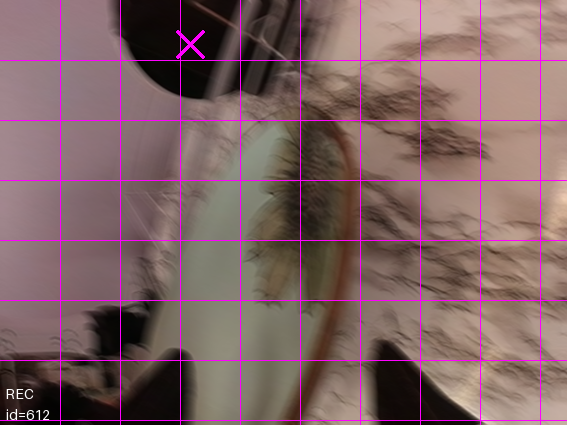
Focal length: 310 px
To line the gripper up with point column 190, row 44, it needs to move 0.073 m left.
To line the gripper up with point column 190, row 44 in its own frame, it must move 0.115 m up.
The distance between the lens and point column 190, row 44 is 0.230 m.
